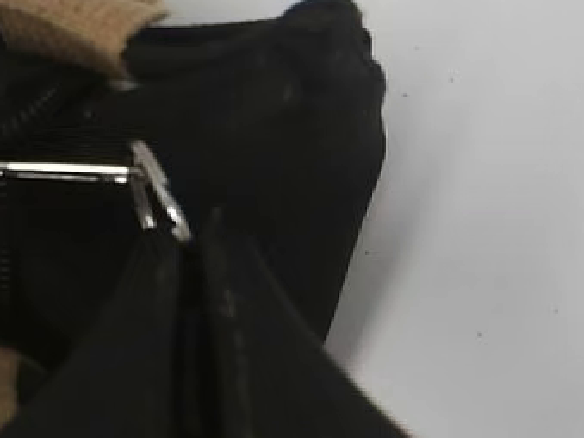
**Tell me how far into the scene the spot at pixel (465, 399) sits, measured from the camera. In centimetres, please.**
28.3

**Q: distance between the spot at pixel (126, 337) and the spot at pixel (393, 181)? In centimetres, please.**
21.7

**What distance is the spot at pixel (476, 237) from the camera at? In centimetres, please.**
29.1

